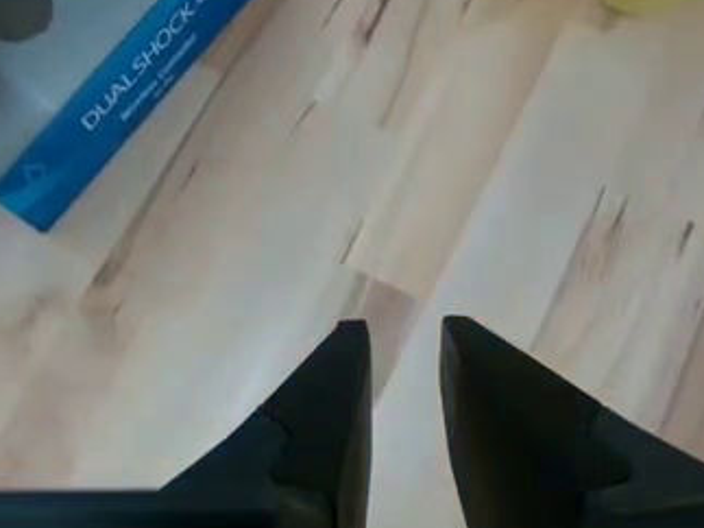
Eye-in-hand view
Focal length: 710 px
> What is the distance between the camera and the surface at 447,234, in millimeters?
297
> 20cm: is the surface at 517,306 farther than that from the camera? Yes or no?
Yes
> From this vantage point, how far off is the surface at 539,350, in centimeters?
28.1
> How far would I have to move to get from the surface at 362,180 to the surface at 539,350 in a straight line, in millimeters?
102
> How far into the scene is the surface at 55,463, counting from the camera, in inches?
11.2
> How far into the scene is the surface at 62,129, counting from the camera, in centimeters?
28.1
